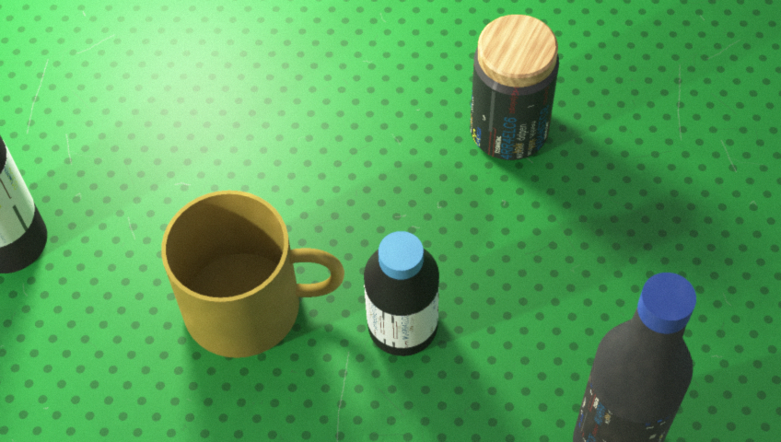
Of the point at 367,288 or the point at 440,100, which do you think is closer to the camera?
the point at 367,288

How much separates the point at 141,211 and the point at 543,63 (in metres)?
0.335

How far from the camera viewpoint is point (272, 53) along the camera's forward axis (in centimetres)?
110.2

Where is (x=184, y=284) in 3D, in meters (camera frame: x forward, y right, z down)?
(0.974, -0.154, 0.047)

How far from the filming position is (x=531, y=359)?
95.7 centimetres

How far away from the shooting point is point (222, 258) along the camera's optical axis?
1.000 metres

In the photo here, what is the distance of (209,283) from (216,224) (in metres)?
0.056

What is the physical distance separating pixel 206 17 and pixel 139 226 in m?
0.210

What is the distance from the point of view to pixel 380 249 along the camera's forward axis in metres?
0.876

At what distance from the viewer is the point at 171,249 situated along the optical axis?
3.031 ft

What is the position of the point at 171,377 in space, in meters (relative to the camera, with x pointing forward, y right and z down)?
(0.956, -0.161, 0.115)

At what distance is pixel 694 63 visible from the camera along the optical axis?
1088mm

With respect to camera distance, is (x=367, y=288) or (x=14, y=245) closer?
(x=367, y=288)

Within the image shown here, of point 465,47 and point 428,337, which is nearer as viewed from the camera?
point 428,337

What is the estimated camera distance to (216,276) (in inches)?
39.07

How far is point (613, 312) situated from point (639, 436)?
16.1 centimetres

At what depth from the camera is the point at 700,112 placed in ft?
3.490
